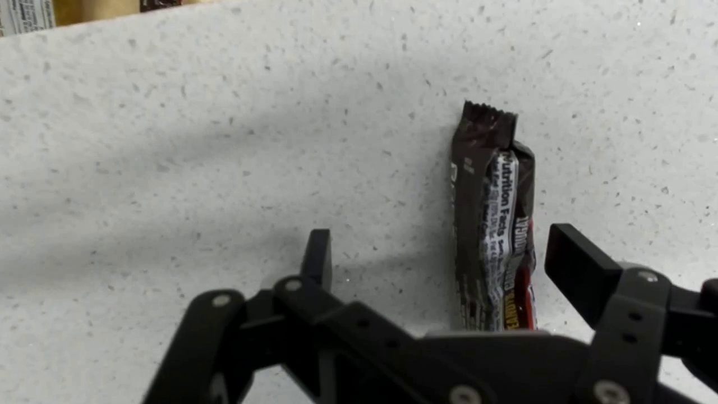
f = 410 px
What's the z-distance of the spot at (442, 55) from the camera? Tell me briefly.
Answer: 15.4 centimeters, roughly.
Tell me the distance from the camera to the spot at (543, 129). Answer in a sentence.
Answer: It's roughly 16.7 centimeters from the lens.
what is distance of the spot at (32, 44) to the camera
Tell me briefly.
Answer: Around 14.2 centimeters.
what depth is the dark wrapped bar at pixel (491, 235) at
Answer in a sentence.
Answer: I'd say 15.0 centimeters.
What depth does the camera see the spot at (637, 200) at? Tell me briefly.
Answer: Roughly 18.1 centimeters.
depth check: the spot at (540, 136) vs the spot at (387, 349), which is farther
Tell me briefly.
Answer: Farther: the spot at (540, 136)
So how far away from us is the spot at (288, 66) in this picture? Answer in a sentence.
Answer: It's roughly 15.1 centimeters from the lens.
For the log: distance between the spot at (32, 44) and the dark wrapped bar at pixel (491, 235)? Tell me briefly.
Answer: Roughly 17.5 centimeters.
